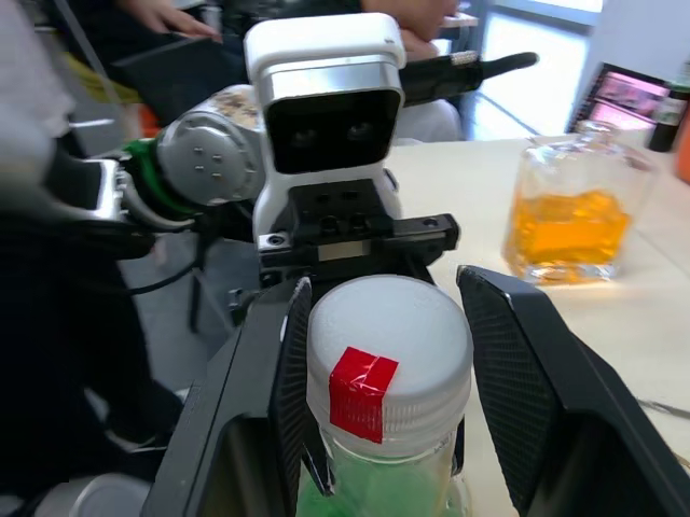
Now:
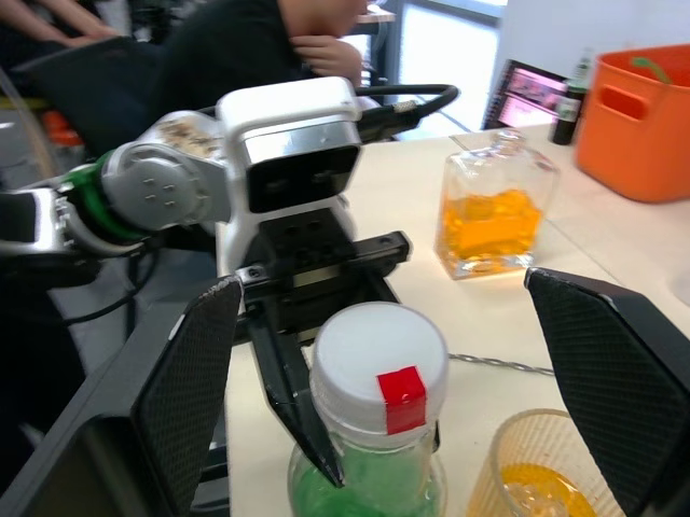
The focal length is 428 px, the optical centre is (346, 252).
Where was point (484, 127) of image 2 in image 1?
[568, 131]
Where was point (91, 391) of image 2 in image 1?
on the gripper
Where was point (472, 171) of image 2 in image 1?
[552, 166]
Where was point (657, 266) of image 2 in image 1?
out of view
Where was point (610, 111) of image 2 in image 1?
out of view
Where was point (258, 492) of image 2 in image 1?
hidden
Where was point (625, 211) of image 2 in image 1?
out of view
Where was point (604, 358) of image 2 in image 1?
on the gripper
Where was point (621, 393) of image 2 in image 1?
on the gripper
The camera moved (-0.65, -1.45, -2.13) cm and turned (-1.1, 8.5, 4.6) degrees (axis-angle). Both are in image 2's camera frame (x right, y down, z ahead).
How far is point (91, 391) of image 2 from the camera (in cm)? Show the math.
Same point in image 1: it moves with the camera, so can't triangulate
Depth by eye ~ 5.9 cm
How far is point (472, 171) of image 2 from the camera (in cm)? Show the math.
Same point in image 1: (552, 166)
Lens distortion: small
Without the rotation = (552, 166) rotated by (1.1, -8.5, -4.6) degrees = (472, 149)
Parallax in y = 149 - 171 = -22 px
Pixels from centre = 149 - 252 = -103 px
Depth = (focal length * move down - pixels from centre * move ahead) / parallax = (428 * (-1.45) - (-103) * (-2.13)) / (-22) = (-620.6 - 219.39) / (-22) = -839.99 / (-22) = 38.2 cm
